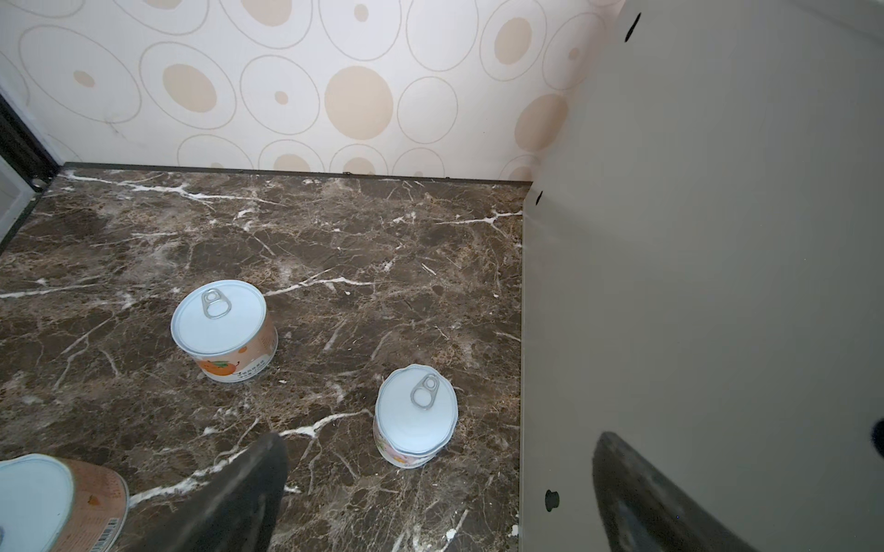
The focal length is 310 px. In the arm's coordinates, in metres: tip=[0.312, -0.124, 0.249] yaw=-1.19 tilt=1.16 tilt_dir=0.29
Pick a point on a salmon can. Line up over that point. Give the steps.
Salmon can: at (222, 324)
Where the gripper would land: (376, 516)
Error right in the image ≈ -0.159 m
Error up in the image ≈ 0.129 m
Image right, in the arm's axes = (cos(yaw), sin(yaw)) = (cos(-1.19), sin(-1.19)) = (0.372, -0.928)
Image up, in the arm's axes = (-sin(yaw), cos(yaw)) = (0.928, 0.372)
Move = error right × image right + error up × image up = -0.159 × (0.372, -0.928) + 0.129 × (0.928, 0.372) = (0.061, 0.196) m
New position = tip + move = (0.312, -0.124) + (0.061, 0.196) = (0.373, 0.072) m
Distance to move = √(0.061² + 0.196²) = 0.205 m
Lined up before the move (within 0.02 m)? 0.205 ≥ 0.02, so no
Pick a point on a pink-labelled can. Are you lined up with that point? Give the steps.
Pink-labelled can: at (415, 415)
Where the gripper would land: (376, 516)
Error right in the image ≈ 0.022 m
Error up in the image ≈ 0.065 m
Image right, in the arm's axes = (cos(yaw), sin(yaw)) = (cos(-1.19), sin(-1.19)) = (0.372, -0.928)
Image up, in the arm's axes = (-sin(yaw), cos(yaw)) = (0.928, 0.372)
Move = error right × image right + error up × image up = 0.022 × (0.372, -0.928) + 0.065 × (0.928, 0.372) = (0.069, 0.004) m
New position = tip + move = (0.312, -0.124) + (0.069, 0.004) = (0.381, -0.120) m
Distance to move = √(0.069² + 0.004²) = 0.069 m
Lined up (within 0.02 m)? 0.069 ≥ 0.02, so no
